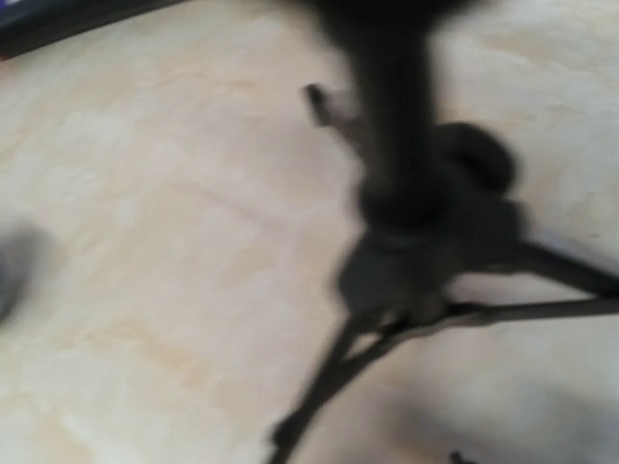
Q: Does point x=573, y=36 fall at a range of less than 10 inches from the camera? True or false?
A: true
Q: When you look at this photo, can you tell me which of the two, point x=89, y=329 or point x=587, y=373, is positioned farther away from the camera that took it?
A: point x=89, y=329
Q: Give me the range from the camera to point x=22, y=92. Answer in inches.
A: 11.3
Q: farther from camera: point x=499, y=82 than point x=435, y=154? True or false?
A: true
